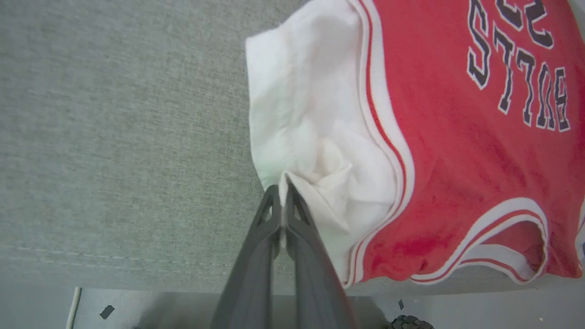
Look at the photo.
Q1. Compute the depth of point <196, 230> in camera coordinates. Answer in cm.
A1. 10.5 cm

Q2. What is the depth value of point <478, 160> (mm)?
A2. 146 mm

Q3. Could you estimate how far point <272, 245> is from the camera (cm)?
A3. 7.1 cm

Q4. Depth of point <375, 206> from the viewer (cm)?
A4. 10.4 cm

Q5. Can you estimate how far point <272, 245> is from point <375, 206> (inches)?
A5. 2.2 in

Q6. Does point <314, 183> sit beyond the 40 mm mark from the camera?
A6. yep

